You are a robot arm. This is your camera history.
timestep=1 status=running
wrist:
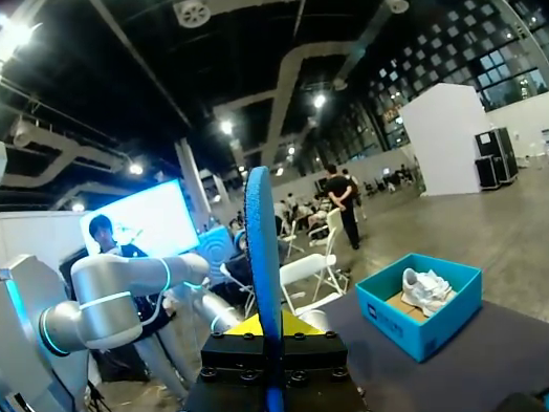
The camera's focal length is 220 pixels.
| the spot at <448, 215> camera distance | 10.8 ft |
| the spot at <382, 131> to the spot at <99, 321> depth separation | 20.0 ft |
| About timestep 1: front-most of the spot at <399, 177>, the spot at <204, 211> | the spot at <204, 211> |
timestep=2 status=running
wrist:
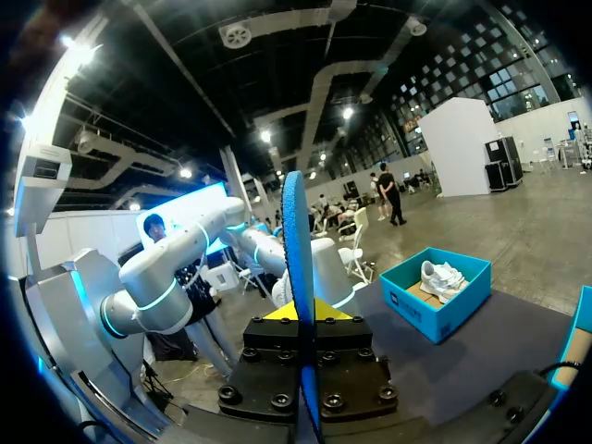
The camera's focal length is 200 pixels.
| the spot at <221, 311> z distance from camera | 10.9 ft |
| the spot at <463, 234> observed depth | 8.2 ft |
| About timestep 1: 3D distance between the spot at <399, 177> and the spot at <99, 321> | 25.3 ft |
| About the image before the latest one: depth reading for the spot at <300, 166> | 22.9 ft |
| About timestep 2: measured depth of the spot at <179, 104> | 9.7 ft |
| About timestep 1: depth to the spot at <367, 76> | 18.4 ft |
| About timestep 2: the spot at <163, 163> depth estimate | 13.2 ft |
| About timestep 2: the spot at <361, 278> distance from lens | 9.0 ft |
